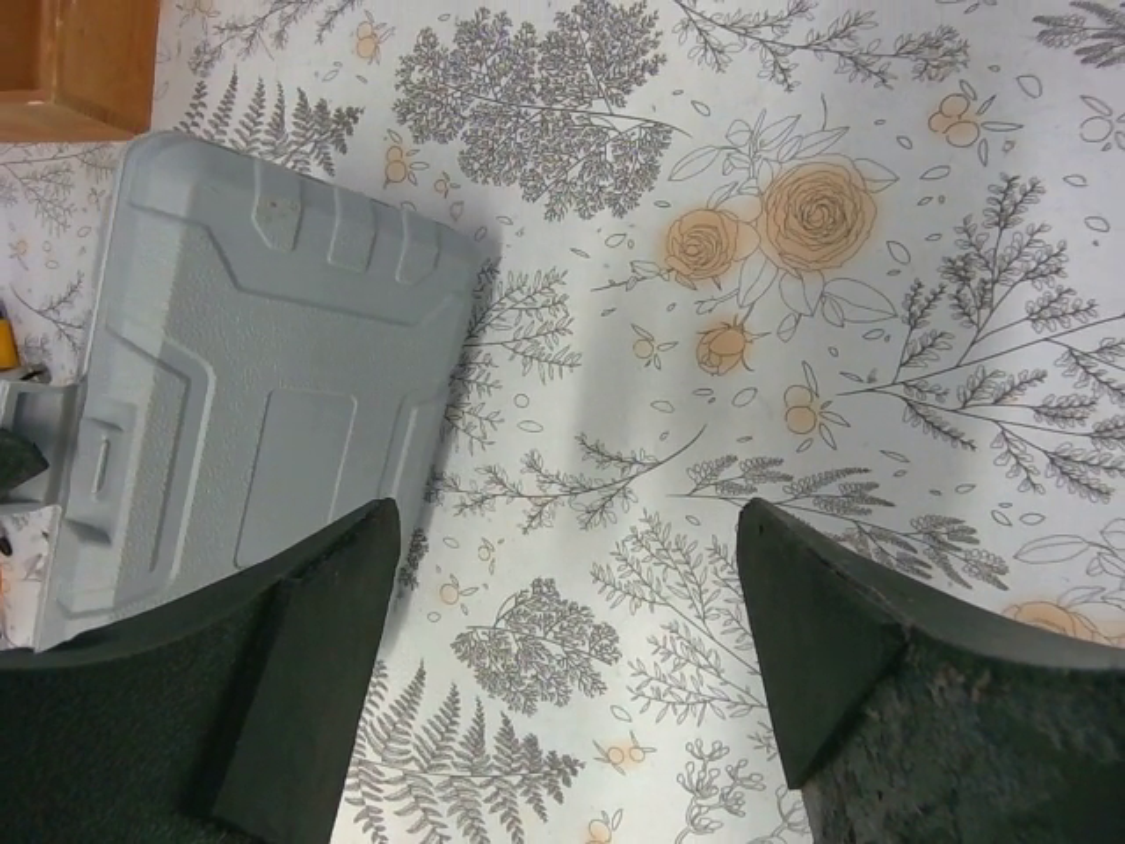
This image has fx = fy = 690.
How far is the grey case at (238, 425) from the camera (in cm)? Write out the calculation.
Physical size ≈ 12.3 cm
Endpoints: (79, 383), (426, 475)
Apparent size = sqrt((426 - 79)^2 + (475 - 383)^2) = 359 px
Depth = focal length * physical size / apparent size = 690 * 12.3 / 359 = 23.6 cm
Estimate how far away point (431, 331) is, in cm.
26.2
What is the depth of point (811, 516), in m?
0.245
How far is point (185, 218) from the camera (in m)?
0.188
